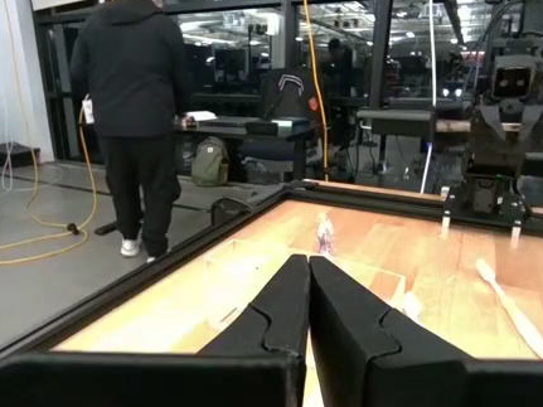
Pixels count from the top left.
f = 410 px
Q: Which is the more distant of point column 155, row 163 and point column 512, row 54?
A: point column 155, row 163
B: point column 512, row 54
A: A
Q: how much behind the person at column 135, row 110 is point column 229, row 105
A: 6.9 feet
B: 1.8 feet
C: 3.5 feet
A: A
Q: How far back from the lens is point column 500, row 339?
A: 0.7 feet
B: 1.4 feet
C: 0.4 feet
D: 2.5 feet
A: B
Q: Say how far the person at column 135, row 110 is from point column 500, row 339.
A: 1.9 feet
B: 4.2 feet
C: 6.3 feet
D: 2.8 feet
A: C
Q: Report the depth value at point column 542, row 389.
A: 0.2 feet
B: 0.1 feet
A: B
Q: Under 5 feet from the camera, point column 150, row 178?
A: No
B: Yes
A: A
Q: quick q: point column 342, row 367 under 0.49 feet from the cam?
A: No
B: Yes
A: B
